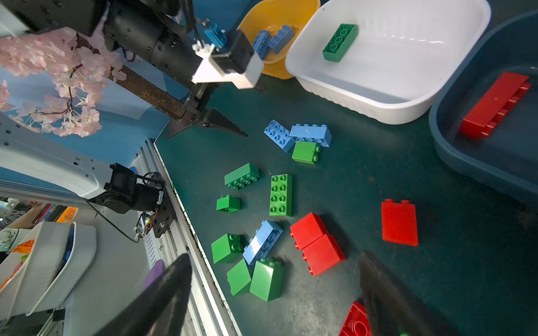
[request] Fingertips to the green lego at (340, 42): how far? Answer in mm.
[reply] approx 378 mm
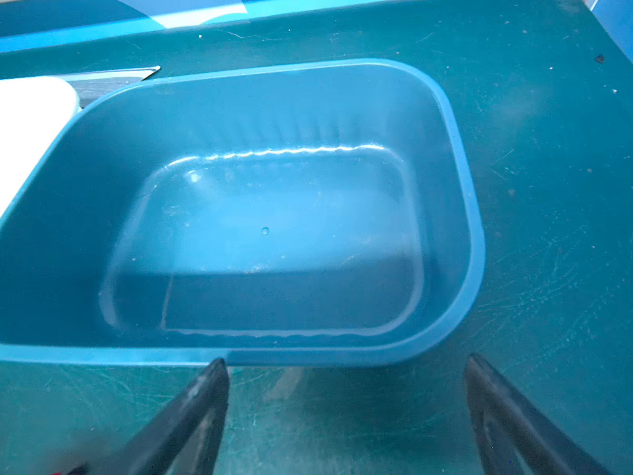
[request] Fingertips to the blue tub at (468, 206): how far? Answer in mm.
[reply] approx 82 mm
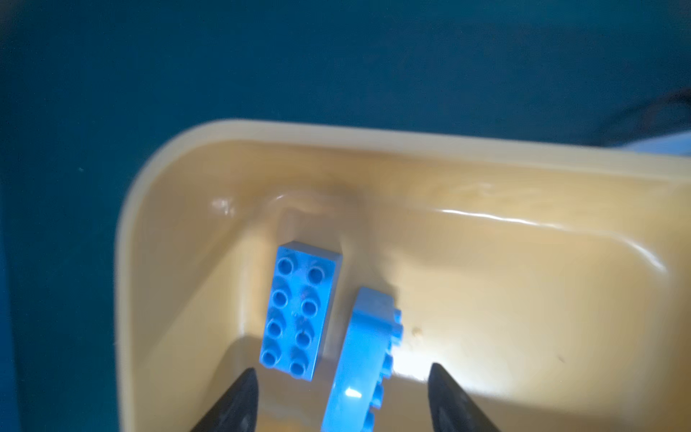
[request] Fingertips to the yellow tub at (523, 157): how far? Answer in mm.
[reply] approx 91 mm
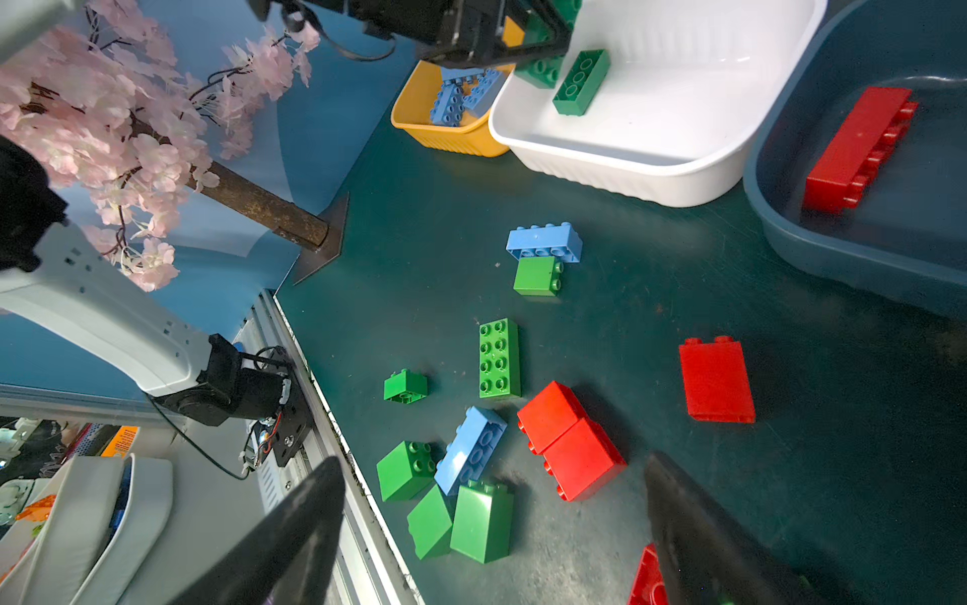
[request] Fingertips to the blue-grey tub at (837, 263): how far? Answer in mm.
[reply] approx 205 mm
